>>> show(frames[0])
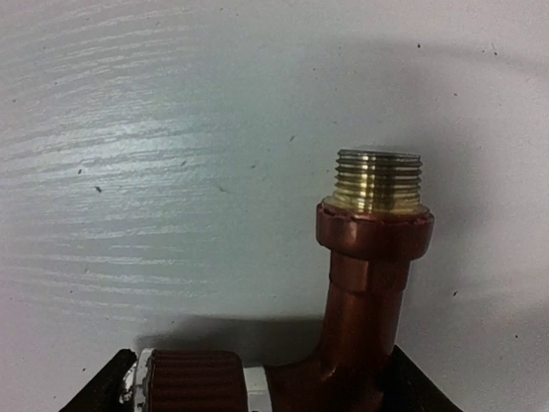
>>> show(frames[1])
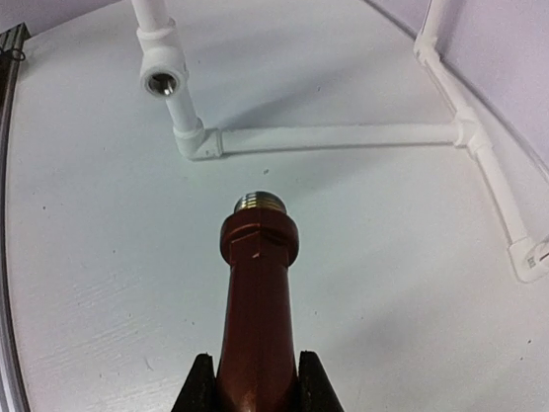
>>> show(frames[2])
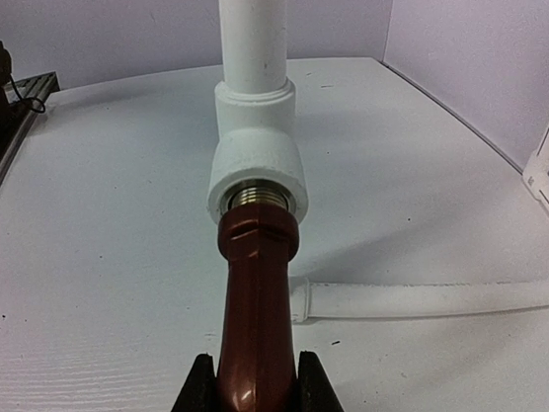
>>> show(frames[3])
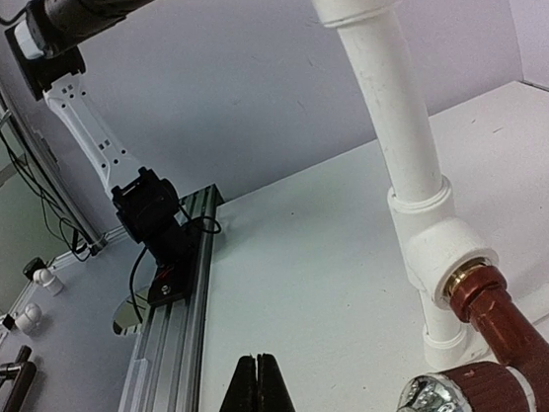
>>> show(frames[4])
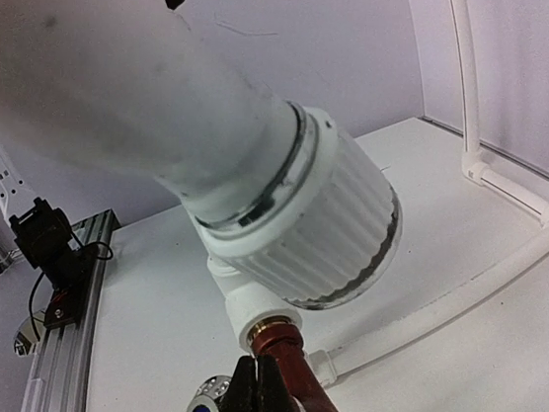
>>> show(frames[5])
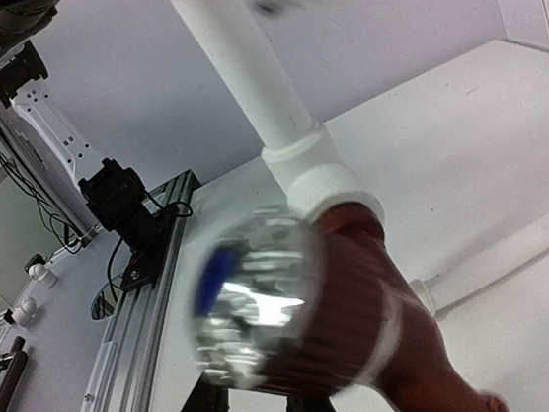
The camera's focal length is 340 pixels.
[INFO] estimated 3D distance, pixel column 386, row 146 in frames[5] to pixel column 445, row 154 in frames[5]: 9.6 centimetres
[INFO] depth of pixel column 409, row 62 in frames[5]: 58.5 centimetres
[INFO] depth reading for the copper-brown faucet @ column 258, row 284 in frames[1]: 10.1 centimetres
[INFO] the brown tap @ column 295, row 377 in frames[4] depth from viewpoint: 14.5 centimetres
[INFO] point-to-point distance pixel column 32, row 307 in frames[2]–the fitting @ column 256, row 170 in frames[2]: 25.3 centimetres
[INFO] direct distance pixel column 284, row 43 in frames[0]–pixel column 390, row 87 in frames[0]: 3.1 centimetres
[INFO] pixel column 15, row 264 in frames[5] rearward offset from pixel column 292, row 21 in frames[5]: 75.4 centimetres
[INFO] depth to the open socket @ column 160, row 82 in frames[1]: 25.2 centimetres
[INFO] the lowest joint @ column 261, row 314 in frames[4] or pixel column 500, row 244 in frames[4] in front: the lowest joint @ column 261, row 314 in frames[4]
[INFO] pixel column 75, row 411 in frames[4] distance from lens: 29.5 centimetres
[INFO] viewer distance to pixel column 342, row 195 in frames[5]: 13.6 centimetres
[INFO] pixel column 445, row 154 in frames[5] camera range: 37.6 centimetres
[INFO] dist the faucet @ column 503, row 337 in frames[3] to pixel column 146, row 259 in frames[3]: 56.7 centimetres
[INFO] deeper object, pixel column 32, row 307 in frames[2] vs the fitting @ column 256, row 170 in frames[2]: pixel column 32, row 307 in frames[2]
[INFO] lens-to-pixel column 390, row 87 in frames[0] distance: 8.7 centimetres
